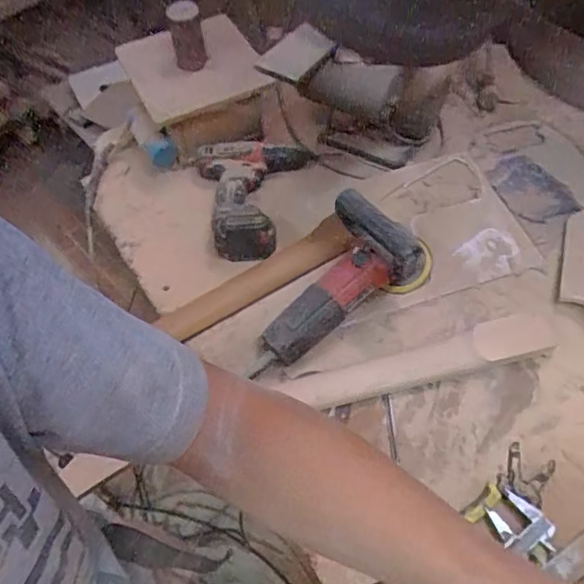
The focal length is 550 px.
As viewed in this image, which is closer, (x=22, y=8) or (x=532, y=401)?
(x=532, y=401)

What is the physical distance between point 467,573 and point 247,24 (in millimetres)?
770

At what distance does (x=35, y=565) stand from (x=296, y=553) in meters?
1.060

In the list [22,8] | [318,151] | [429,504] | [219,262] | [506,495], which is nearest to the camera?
[429,504]

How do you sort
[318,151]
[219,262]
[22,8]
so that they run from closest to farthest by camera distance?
[219,262], [318,151], [22,8]

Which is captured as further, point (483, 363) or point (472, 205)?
point (472, 205)

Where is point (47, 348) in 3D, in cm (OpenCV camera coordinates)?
(-12.1, 2.8, 27.1)

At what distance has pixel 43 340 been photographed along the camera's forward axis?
0.271 m

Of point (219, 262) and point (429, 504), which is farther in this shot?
point (219, 262)

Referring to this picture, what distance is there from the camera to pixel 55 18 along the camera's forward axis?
1.575 m

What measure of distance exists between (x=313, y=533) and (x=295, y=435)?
6.0cm

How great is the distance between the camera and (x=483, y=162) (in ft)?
2.974

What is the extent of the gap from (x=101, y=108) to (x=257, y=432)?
1406 mm

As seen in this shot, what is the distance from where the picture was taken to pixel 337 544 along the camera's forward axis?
0.328 m

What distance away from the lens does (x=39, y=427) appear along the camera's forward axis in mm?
281

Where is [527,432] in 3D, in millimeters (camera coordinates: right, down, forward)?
(296, 176, 691)

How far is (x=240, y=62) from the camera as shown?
0.875 meters

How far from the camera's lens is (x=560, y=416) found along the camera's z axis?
69.7 cm

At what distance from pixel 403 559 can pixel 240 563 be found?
1.046 meters

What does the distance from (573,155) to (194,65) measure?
0.628 meters

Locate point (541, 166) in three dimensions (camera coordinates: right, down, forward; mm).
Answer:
(404, -204, 893)

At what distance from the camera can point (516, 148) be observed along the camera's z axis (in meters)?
0.932

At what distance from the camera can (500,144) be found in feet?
3.156
